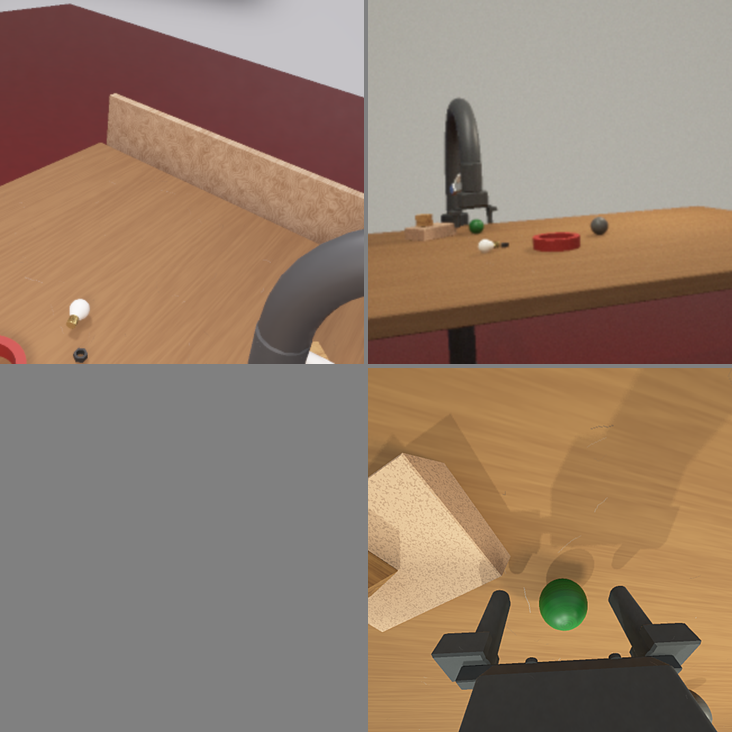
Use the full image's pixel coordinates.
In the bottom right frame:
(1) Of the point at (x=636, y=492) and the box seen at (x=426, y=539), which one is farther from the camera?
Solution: The farther one is the point at (x=636, y=492).
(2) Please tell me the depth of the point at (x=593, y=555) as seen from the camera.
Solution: Its depth is about 0.118 m.
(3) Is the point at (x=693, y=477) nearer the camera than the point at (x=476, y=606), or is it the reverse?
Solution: the point at (x=693, y=477)
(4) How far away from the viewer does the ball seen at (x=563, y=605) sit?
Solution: I'd estimate 0.094 m.
